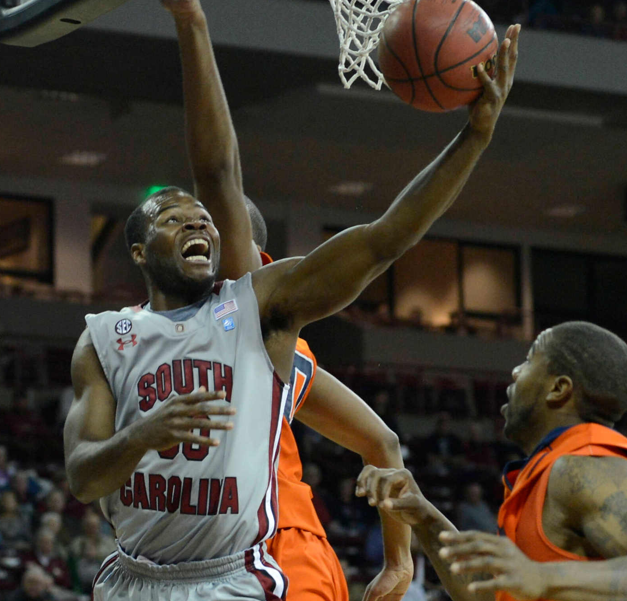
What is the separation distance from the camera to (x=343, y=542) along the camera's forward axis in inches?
635

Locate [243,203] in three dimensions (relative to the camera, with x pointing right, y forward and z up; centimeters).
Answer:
(-20, 465, 28)

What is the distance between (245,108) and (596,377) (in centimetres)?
1578

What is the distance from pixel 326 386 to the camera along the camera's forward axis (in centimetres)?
475

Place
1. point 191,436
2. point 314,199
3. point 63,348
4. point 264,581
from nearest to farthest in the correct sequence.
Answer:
point 191,436 → point 264,581 → point 63,348 → point 314,199

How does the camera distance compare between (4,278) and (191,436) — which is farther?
(4,278)

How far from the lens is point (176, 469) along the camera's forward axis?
3.91m

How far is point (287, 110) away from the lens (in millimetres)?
18994

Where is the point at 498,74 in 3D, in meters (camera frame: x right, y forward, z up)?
(0.44, 3.85, 0.53)

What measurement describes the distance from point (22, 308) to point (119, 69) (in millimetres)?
4629

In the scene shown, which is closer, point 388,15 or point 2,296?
point 388,15

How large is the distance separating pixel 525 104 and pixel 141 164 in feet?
19.2

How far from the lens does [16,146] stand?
70.7 ft

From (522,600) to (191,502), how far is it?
3.58 feet

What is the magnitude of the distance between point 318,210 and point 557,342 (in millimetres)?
20412

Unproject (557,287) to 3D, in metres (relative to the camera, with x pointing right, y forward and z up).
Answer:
(3.85, 25.50, 0.20)

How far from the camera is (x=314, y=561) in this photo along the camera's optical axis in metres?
4.52

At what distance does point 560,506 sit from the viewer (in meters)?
3.42

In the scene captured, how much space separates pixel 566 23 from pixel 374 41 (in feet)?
46.7

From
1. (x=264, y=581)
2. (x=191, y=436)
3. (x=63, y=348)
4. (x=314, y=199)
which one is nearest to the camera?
(x=191, y=436)

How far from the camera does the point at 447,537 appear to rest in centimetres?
299

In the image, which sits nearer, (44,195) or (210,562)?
(210,562)

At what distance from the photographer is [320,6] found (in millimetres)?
17785
